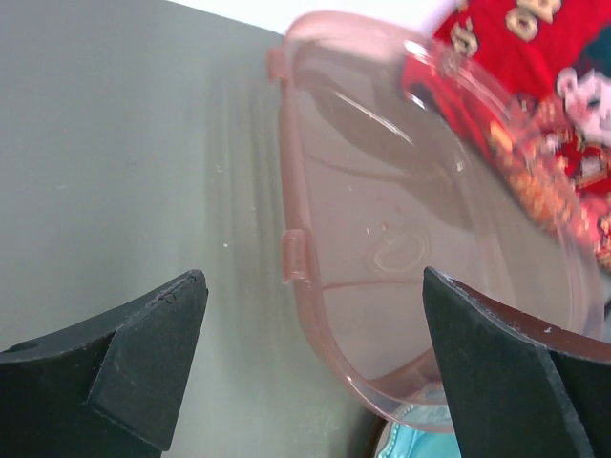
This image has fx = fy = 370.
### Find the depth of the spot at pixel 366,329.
Approx. 382 mm.

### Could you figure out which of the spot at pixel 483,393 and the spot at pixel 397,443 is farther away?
The spot at pixel 397,443.

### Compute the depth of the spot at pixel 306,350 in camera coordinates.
Approx. 349 mm.

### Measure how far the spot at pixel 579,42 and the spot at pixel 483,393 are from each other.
Approx. 540 mm.

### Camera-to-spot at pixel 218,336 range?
Approx. 323 mm.

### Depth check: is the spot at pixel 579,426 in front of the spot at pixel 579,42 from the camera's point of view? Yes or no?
Yes.

